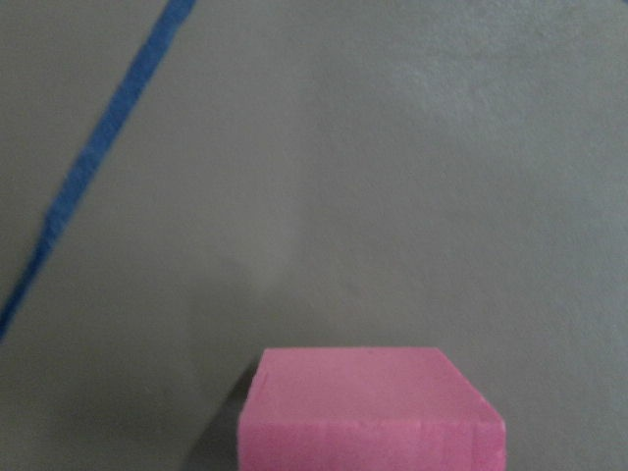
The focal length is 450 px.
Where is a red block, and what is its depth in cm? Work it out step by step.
Pixel: (372, 413)
Edges: (241, 409), (494, 409)
Size in pixels = 494 - 241 = 253 px
Physical size ≈ 6.6 cm
Depth = focal length · physical size / size in pixels = 450 · 6.6 / 253 = 11.7 cm
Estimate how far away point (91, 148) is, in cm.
20.2
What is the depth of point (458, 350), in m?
0.190
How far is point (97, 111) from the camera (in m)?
0.203
